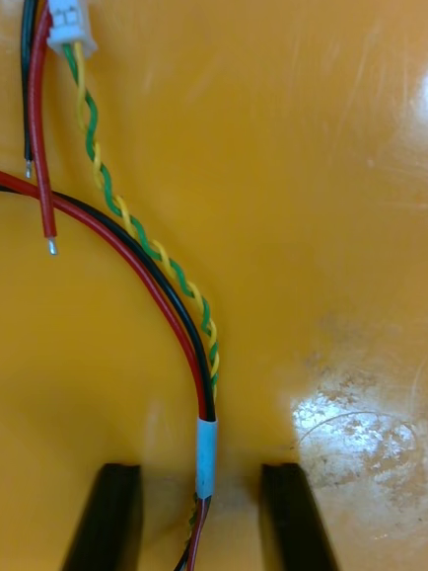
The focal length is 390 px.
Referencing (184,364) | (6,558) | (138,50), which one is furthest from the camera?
(6,558)

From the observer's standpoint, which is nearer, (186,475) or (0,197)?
(0,197)

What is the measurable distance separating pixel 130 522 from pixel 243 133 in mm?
83

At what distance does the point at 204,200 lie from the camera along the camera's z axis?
2.78 inches

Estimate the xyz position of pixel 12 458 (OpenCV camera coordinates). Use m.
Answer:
(-0.051, 0.044, 0.096)

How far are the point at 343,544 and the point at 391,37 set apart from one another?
125 mm

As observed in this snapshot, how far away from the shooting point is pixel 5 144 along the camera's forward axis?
0.216 ft

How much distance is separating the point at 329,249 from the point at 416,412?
4.8 cm

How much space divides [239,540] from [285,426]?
1.75 inches

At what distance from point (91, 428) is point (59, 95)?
0.07 metres

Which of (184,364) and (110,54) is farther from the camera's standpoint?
(184,364)

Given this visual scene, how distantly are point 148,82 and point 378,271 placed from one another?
54mm

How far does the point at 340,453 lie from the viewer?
0.320 feet

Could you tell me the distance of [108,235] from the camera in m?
0.07

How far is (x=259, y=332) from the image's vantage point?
3.24 inches

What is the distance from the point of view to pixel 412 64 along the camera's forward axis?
6.3cm

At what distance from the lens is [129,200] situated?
0.07 meters

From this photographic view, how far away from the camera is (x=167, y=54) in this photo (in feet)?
0.20

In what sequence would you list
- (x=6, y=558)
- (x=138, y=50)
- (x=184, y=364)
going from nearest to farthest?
(x=138, y=50), (x=184, y=364), (x=6, y=558)

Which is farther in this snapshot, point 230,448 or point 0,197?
point 230,448

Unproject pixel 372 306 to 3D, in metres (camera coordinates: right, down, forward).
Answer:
(0.032, 0.004, 0.080)

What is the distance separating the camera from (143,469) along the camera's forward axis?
9.8 centimetres

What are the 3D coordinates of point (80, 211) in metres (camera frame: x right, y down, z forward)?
(-0.024, -0.013, 0.069)
